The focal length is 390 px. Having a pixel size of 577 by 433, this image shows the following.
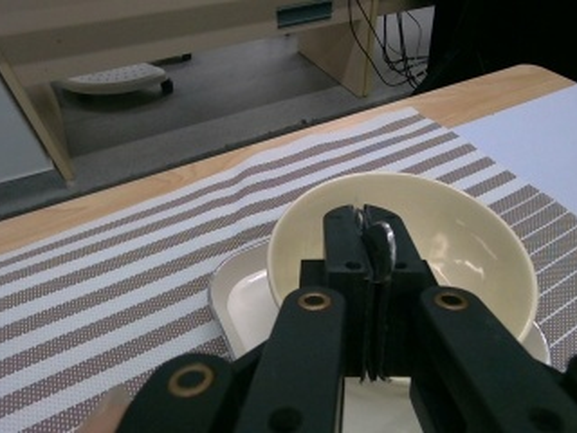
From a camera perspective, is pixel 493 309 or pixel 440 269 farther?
pixel 440 269

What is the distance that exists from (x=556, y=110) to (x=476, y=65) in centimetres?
110.3

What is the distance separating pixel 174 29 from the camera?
1.20 meters

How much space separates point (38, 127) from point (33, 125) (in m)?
0.01

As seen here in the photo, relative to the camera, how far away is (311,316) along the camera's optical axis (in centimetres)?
6.8

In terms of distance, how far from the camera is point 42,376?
8.55 inches

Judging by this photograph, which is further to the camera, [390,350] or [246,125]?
[246,125]

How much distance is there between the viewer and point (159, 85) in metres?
1.75

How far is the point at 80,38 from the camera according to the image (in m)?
1.11

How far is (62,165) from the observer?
1251mm

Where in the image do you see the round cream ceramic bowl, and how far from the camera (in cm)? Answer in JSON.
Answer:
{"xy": [478, 244], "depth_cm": 19.9}

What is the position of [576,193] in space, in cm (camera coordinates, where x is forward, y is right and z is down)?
(29.9, 23.4, -1.8)

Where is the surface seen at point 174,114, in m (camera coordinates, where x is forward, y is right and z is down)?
(1.576, -0.447, -0.401)

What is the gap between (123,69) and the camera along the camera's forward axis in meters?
1.61

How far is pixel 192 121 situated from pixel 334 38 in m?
0.70

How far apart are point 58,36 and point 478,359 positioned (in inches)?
51.55

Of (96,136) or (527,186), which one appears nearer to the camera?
(527,186)

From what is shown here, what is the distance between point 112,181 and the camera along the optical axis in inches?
50.84
